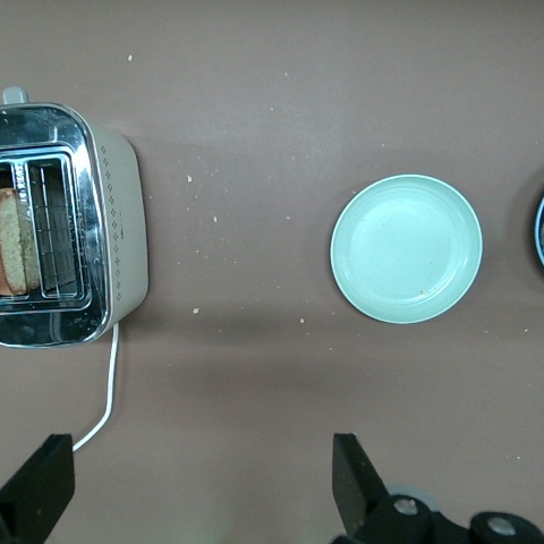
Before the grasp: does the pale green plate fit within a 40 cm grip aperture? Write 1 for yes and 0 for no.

1

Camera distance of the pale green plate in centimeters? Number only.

59.2

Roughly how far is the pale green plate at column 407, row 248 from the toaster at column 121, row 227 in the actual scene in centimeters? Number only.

37.4

